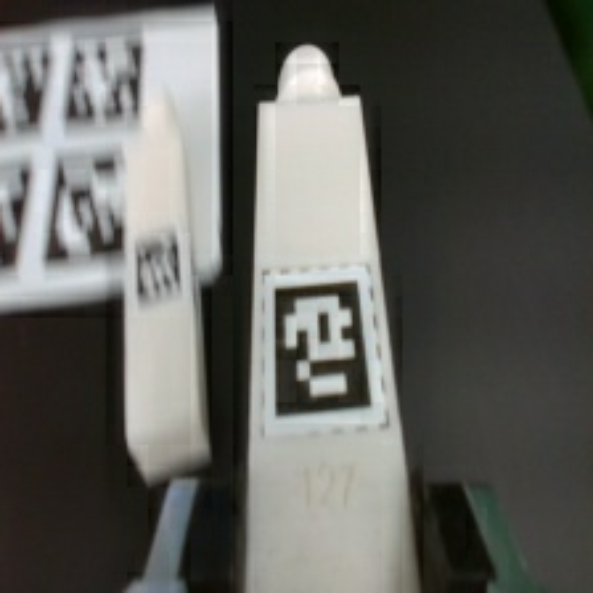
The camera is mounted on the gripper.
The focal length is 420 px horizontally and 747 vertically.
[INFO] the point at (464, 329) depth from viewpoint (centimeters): 22.9
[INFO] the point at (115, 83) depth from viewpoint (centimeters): 27.2
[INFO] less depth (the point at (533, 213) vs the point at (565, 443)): point at (565, 443)
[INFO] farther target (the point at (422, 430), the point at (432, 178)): point at (432, 178)
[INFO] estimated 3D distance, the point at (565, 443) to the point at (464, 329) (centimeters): 5.7
